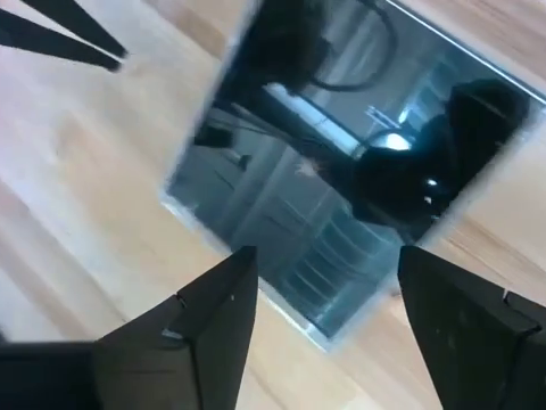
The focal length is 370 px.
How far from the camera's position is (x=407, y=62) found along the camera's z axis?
14.2 cm

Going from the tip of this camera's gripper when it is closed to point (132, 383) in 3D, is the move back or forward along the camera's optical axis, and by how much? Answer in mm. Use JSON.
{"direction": "back", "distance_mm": 66}

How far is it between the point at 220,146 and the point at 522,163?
13.7 cm

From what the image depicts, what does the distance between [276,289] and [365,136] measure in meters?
0.092

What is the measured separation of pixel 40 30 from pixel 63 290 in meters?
0.204

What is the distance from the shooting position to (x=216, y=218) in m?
0.205

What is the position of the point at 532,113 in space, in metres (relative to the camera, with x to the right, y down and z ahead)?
(0.095, -0.033, 0.126)

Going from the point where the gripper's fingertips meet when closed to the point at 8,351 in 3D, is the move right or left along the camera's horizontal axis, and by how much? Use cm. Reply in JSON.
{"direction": "left", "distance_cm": 4.4}

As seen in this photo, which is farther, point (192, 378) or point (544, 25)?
point (544, 25)

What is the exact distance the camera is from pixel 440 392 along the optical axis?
0.082 meters

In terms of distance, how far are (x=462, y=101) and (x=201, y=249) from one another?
0.153 meters

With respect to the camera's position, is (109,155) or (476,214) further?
(109,155)

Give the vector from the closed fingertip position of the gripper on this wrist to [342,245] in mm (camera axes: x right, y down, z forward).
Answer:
(14, 1, 64)

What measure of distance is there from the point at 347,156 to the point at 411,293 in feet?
0.265

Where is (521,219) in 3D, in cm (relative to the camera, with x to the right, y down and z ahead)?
(9.6, 0.6, 13.5)

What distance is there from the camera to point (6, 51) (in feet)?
0.872

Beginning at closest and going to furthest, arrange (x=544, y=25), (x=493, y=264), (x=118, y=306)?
1. (x=544, y=25)
2. (x=493, y=264)
3. (x=118, y=306)

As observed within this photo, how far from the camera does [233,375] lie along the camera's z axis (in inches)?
3.24

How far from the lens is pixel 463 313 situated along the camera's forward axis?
0.232ft

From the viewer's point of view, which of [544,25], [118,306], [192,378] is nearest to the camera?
[192,378]

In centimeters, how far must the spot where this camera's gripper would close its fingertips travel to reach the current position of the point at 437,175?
6.8

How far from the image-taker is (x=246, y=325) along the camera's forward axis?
0.092m

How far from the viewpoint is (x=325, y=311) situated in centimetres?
18.4

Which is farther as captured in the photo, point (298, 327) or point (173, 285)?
point (173, 285)

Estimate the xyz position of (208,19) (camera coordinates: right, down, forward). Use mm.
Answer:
(-31, -91, 184)

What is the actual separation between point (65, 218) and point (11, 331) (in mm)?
148

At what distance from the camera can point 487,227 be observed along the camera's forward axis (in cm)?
14.1
